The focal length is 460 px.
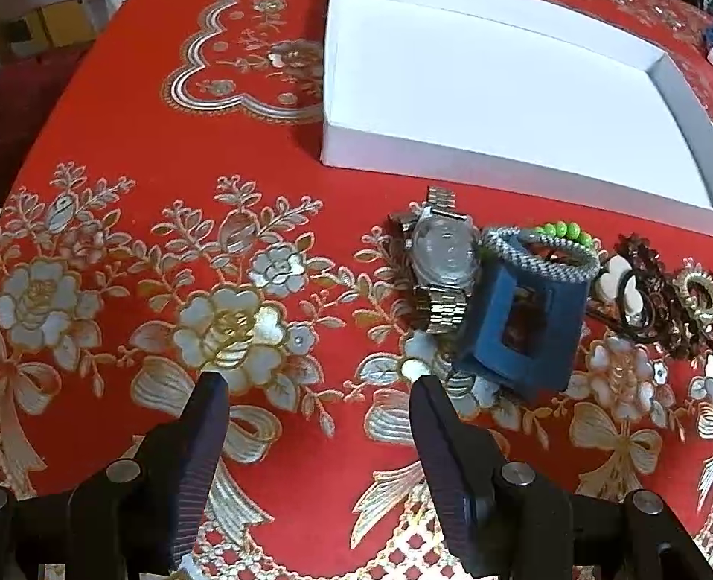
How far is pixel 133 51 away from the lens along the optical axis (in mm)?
273

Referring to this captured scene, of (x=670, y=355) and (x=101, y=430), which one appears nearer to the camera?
(x=101, y=430)

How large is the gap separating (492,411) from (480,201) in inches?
4.64

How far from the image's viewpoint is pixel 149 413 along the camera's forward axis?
179mm

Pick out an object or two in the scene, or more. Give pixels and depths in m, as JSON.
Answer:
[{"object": "empty white tray", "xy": [383, 156], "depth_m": 0.237}, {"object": "steel watch", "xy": [444, 257], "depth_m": 0.207}]

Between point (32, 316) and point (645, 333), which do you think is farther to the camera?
point (645, 333)

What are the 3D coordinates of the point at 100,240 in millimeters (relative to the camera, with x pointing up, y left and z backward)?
(25, 131, -208)

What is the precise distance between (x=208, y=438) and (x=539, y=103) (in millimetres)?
316

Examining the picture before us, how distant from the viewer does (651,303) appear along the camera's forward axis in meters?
0.237

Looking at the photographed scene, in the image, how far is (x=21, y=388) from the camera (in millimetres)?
170

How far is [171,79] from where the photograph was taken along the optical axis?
0.264 meters

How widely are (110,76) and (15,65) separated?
0.750 metres

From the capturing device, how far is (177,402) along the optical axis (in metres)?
0.183

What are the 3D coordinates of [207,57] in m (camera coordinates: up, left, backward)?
(0.161, 0.101, -0.277)

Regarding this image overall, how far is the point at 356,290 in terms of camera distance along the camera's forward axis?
21.8 centimetres

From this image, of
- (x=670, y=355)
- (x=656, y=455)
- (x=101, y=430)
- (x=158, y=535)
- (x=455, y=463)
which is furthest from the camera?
(x=670, y=355)

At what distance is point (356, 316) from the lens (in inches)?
8.36

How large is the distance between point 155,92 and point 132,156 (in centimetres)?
5.7
